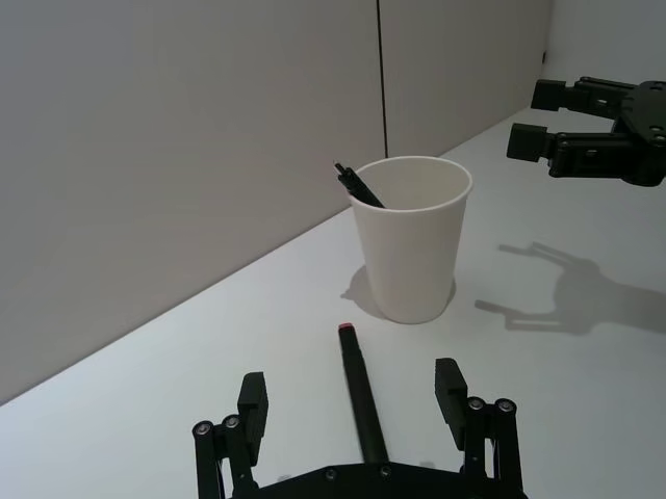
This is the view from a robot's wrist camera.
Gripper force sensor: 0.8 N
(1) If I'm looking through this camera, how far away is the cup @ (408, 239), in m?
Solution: 0.267 m
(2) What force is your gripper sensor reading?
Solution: 0.8 N
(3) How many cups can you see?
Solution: Just one
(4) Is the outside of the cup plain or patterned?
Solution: The outside of the cup is plain, with no visible pattern.
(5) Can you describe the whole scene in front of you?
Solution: A white cup with a dark object sticking out of it stands on a pale surface beside a light-coloured wall or panel. A dark stick with a reddish tip lies between the black gripper fingers at the bottom. Another black gripper reaches in from the right and casts a shadow.
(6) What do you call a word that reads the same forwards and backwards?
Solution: A word that reads the same in both directions is called a palindrome.
